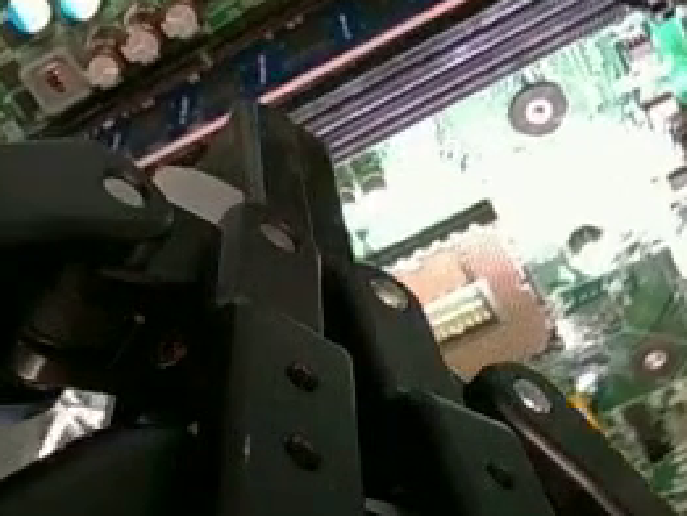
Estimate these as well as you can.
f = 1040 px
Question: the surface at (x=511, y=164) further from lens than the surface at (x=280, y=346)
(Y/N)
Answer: Y

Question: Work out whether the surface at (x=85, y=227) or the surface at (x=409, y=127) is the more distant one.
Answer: the surface at (x=409, y=127)

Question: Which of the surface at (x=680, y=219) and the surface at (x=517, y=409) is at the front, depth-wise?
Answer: the surface at (x=517, y=409)

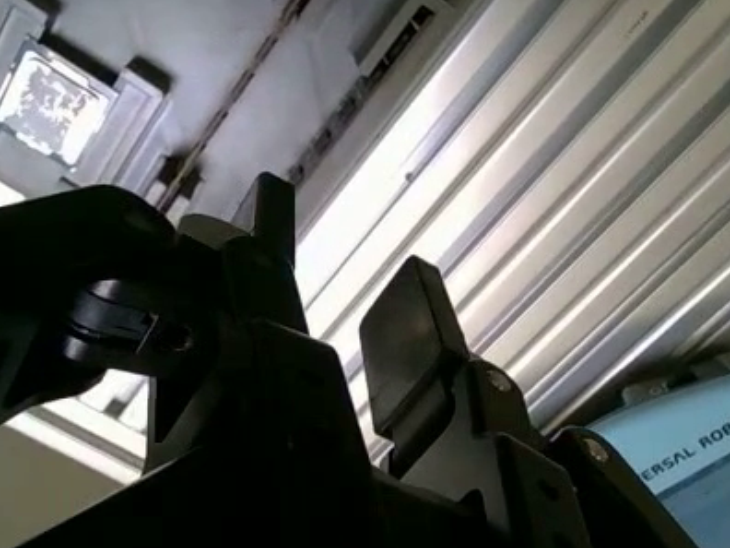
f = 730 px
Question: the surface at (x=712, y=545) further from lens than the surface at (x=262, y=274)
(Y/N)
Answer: Y

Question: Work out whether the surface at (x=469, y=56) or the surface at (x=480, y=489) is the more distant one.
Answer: the surface at (x=469, y=56)

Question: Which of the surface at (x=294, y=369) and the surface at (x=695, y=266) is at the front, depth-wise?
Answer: the surface at (x=294, y=369)

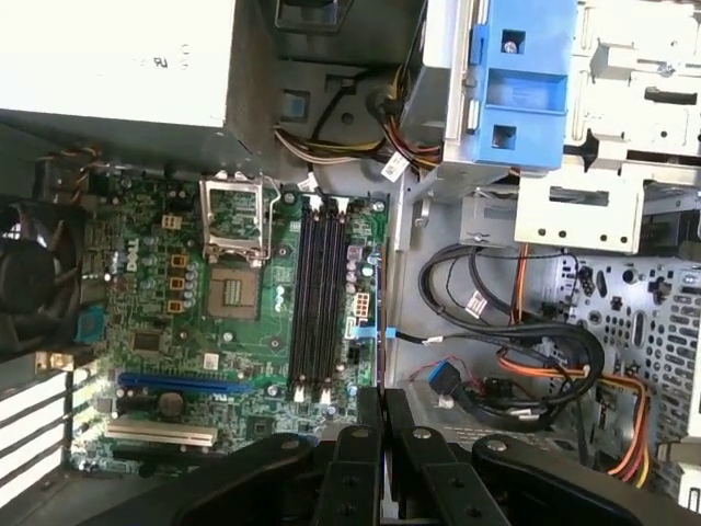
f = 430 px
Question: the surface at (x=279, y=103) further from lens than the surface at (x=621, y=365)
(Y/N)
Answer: Y

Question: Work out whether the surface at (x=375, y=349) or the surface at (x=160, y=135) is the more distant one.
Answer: the surface at (x=375, y=349)

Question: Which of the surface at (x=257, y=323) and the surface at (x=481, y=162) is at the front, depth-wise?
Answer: the surface at (x=481, y=162)

